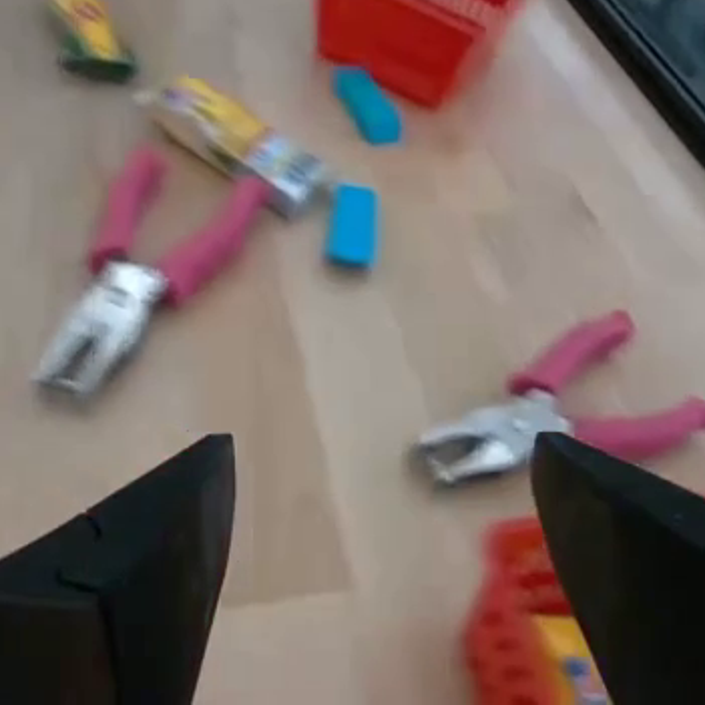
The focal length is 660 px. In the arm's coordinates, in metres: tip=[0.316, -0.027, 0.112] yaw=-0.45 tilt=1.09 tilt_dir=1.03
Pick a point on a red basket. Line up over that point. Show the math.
Red basket: at (418, 31)
Spot straight below the gripper: (287, 654)
Gap right in the picture ≈ 0.052 m
Gap up in the picture ≈ 0.307 m
Picture right, in the arm's axes = (cos(yaw), sin(yaw)) = (cos(-0.45), sin(-0.45)) = (0.900, -0.435)
Picture up, in the arm's axes = (-sin(yaw), cos(yaw)) = (0.435, 0.900)
Move = gap right × picture right + gap up × picture up = 0.052 × (0.900, -0.435) + 0.307 × (0.435, 0.900) = (0.180, 0.254) m
Target = tip + move = (0.316, -0.027) + (0.180, 0.254) = (0.496, 0.227) m
Distance to move = √(0.180² + 0.254²) = 0.311 m
Lined up before moving (within 0.02 m)? 0.311 ≥ 0.02, so no
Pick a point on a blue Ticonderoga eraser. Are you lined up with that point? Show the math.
Blue Ticonderoga eraser: at (368, 105)
Spot straight below the gripper: (287, 654)
Gap right in the picture ≈ 0.032 m
Gap up in the picture ≈ 0.286 m
Picture right, in the arm's axes = (cos(yaw), sin(yaw)) = (cos(-0.45), sin(-0.45)) = (0.900, -0.435)
Picture up, in the arm's axes = (-sin(yaw), cos(yaw)) = (0.435, 0.900)
Move = gap right × picture right + gap up × picture up = 0.032 × (0.900, -0.435) + 0.286 × (0.435, 0.900) = (0.153, 0.243) m
Target = tip + move = (0.316, -0.027) + (0.153, 0.243) = (0.469, 0.216) m
Distance to move = √(0.153² + 0.243²) = 0.287 m
Lined up (within 0.02 m)? 0.287 ≥ 0.02, so no
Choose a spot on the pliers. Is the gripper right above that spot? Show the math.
Pliers: at (481, 444)
Spot straight below the gripper: (287, 654)
Gap right in the picture ≈ 0.067 m
Gap up in the picture ≈ 0.072 m
Picture right, in the arm's axes = (cos(yaw), sin(yaw)) = (cos(-0.45), sin(-0.45)) = (0.900, -0.435)
Picture up, in the arm's axes = (-sin(yaw), cos(yaw)) = (0.435, 0.900)
Move = gap right × picture right + gap up × picture up = 0.067 × (0.900, -0.435) + 0.072 × (0.435, 0.900) = (0.092, 0.036) m
Target = tip + move = (0.316, -0.027) + (0.092, 0.036) = (0.408, 0.009) m
Distance to move = √(0.092² + 0.036²) = 0.099 m
Lined up (within 0.02 m)? 0.099 ≥ 0.02, so no
